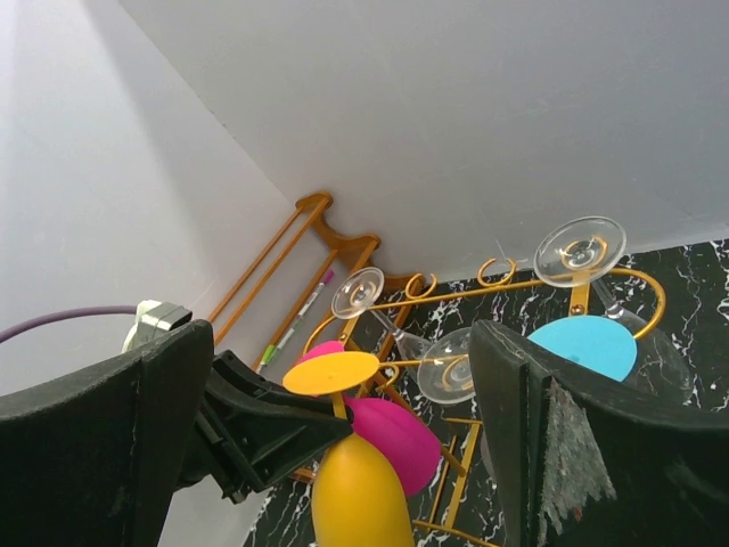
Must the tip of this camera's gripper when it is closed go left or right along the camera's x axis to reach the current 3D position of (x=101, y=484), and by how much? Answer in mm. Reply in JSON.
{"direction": "left", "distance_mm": 41}

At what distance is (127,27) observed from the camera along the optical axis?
2.680 ft

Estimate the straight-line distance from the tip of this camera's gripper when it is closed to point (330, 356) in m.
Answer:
0.236

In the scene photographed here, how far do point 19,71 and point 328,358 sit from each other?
712 millimetres

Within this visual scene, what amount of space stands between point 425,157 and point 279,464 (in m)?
0.613

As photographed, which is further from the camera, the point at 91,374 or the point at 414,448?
the point at 414,448

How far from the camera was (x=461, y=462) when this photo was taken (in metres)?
0.655

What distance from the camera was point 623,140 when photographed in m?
0.648

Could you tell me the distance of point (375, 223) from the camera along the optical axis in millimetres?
975

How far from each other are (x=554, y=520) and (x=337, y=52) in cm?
76.9

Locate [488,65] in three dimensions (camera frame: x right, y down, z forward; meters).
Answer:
(0.179, -0.310, 0.651)

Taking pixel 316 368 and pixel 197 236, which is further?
pixel 197 236

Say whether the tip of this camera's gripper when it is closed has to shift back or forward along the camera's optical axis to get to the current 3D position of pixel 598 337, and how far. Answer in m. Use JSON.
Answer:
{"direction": "forward", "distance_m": 0.130}

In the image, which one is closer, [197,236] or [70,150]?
[70,150]

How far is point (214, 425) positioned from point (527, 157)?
627mm

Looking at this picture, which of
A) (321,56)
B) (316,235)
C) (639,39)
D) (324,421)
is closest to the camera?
(324,421)

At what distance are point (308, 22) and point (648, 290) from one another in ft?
2.220

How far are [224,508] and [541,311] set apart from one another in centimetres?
67.5

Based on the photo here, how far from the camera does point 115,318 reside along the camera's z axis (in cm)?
73.6

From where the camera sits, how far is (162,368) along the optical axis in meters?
0.109

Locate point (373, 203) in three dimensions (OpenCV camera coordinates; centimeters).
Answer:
(1.6, -15.5, 93.4)

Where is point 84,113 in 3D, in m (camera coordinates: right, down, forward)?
(-0.471, -0.276, 0.745)

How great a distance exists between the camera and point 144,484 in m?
0.100

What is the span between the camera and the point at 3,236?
646 mm

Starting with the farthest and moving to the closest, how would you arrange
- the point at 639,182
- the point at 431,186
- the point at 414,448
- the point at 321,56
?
the point at 431,186 → the point at 321,56 → the point at 639,182 → the point at 414,448

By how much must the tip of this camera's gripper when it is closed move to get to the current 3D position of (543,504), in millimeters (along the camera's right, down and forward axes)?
(46, 31, -55)

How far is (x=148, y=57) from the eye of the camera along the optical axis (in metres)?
0.835
